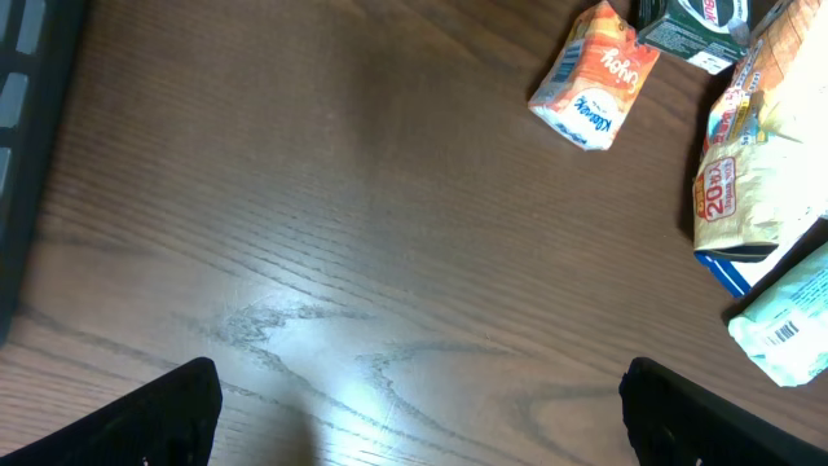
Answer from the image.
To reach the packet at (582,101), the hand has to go right.
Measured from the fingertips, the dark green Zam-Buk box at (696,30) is 262 millimetres away.
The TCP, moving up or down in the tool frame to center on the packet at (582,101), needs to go 34 millimetres up.
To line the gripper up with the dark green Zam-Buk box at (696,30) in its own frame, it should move 160 millimetres right and 72 millimetres up.
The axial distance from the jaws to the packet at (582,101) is 184 millimetres.
